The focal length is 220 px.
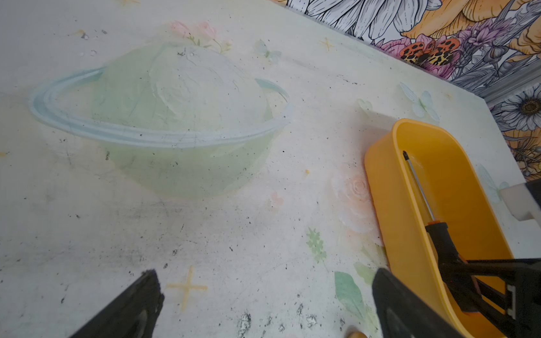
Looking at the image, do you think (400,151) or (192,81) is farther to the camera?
(400,151)

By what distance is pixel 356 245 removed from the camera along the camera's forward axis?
0.911ft

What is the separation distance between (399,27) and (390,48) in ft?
0.172

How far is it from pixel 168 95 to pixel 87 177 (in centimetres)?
11.2

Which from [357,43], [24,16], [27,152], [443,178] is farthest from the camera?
[357,43]

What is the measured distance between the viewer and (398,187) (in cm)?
26.6

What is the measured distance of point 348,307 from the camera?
24.4 cm

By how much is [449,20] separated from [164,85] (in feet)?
1.992

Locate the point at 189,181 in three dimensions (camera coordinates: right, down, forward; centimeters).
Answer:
(-8.4, 1.2, 22.2)

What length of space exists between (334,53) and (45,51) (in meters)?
0.415

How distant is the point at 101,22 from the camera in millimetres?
246

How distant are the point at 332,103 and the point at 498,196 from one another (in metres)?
0.431

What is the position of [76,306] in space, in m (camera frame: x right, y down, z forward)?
(-0.141, 0.093, 0.160)

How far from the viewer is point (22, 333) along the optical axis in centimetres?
14.6

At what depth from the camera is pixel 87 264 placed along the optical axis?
170 mm

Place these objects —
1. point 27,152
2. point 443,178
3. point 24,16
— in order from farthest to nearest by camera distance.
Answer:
point 443,178, point 24,16, point 27,152

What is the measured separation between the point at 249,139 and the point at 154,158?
0.351 ft

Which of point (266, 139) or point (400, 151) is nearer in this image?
point (266, 139)

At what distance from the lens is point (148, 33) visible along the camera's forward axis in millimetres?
266

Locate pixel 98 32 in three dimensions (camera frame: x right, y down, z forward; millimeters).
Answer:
(-196, -146, 240)

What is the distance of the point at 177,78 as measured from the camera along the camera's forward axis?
260mm

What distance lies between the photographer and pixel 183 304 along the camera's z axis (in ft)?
0.610

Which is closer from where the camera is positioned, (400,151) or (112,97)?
(112,97)
